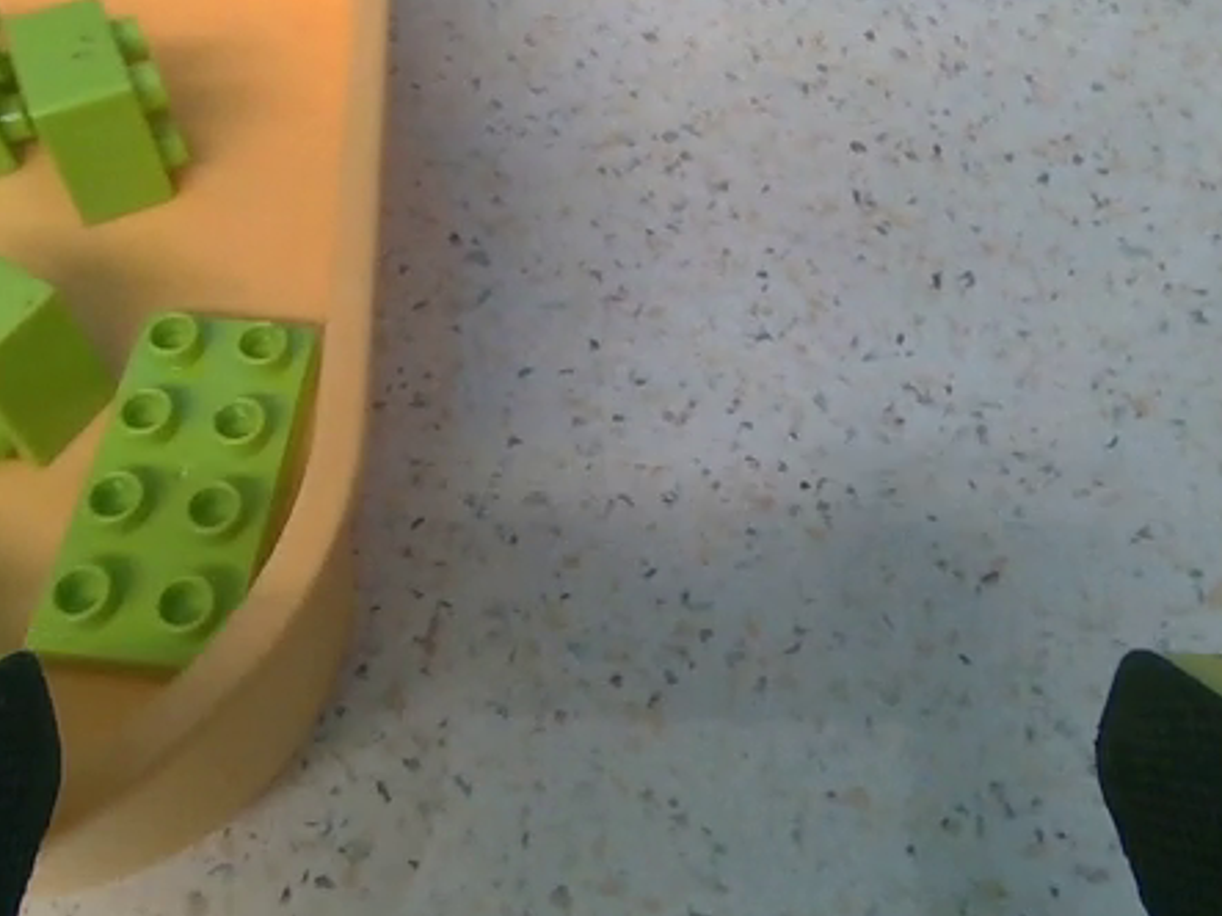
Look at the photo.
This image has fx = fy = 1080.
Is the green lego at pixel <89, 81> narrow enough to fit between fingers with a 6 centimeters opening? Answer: Yep
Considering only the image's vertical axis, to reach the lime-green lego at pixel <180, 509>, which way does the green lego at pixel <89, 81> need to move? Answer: Down
